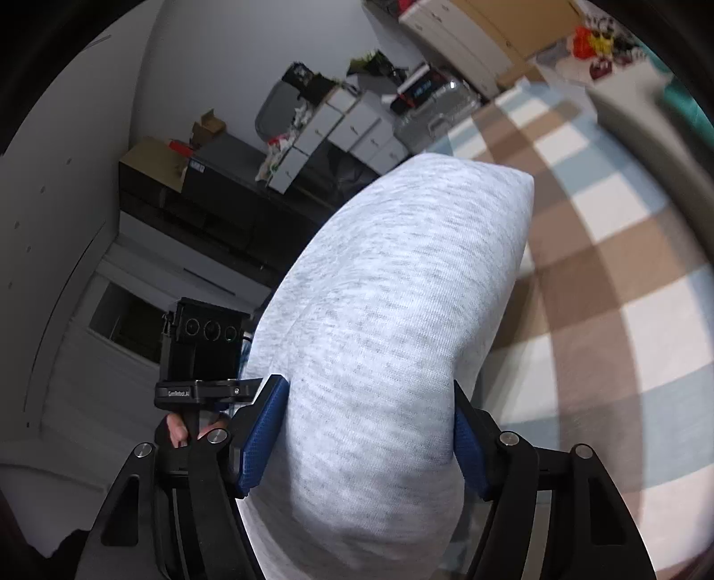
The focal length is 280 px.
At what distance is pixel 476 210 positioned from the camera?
0.403 ft

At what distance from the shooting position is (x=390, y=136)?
4.453 feet

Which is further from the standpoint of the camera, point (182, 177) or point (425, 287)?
point (182, 177)

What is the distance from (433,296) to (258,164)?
7.386ft

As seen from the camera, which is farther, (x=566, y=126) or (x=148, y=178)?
(x=148, y=178)

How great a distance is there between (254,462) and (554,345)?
201 mm

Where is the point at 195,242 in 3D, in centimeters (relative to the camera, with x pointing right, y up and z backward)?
(-167.4, 67.8, -232.4)

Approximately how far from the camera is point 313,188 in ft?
6.402

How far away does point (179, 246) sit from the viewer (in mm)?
2254

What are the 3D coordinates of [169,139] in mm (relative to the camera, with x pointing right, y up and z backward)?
(-1772, 1560, -1684)

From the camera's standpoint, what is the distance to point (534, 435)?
5.87 inches

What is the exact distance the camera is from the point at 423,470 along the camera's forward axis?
86 mm

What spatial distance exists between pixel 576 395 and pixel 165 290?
3.138m

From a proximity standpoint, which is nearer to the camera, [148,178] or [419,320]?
[419,320]

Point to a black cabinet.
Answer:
(192, 201)

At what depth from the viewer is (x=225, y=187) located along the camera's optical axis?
173.3 cm

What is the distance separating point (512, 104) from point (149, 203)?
2905 millimetres

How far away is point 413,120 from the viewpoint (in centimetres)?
105.9
